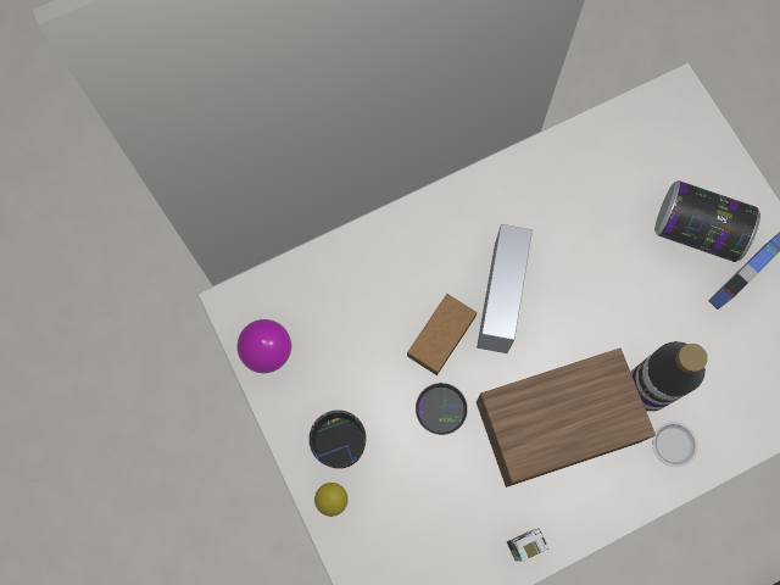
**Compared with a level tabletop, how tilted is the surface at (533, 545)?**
0°

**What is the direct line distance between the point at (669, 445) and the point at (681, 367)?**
19cm

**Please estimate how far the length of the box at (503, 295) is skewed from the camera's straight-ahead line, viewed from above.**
12°

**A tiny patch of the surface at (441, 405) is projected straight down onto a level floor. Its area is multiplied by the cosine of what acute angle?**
0°

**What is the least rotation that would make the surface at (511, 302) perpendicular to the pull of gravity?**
0°

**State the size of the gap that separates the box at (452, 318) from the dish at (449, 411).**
1cm

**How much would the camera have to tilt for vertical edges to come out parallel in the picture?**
74°

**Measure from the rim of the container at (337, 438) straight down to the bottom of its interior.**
3cm

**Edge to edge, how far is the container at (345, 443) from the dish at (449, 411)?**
7cm

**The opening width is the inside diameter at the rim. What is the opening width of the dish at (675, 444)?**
5cm

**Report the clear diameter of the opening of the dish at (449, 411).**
6cm

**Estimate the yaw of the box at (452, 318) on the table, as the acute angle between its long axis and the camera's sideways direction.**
56°

